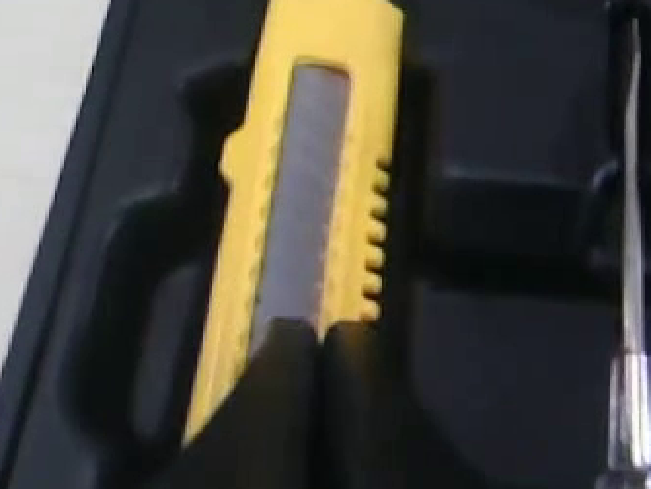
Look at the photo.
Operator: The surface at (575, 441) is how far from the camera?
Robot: 5.3in
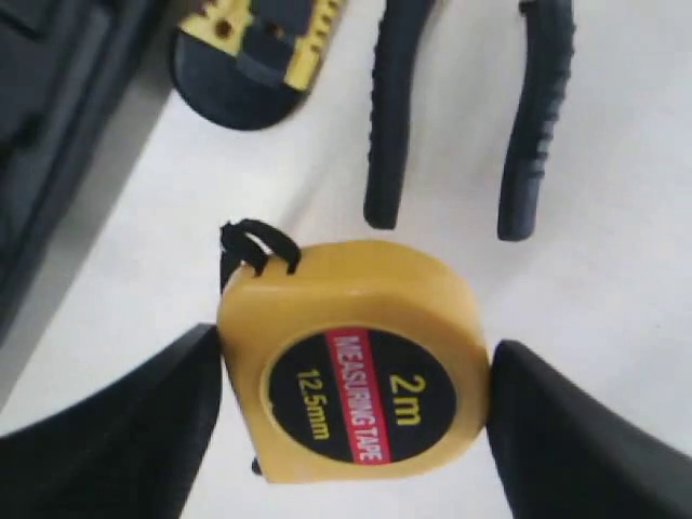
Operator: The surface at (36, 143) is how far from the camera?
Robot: 5.5in
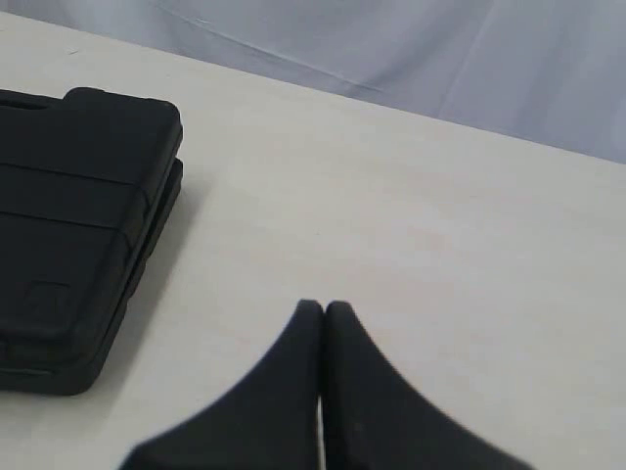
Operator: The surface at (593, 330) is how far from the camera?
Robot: 14.9in
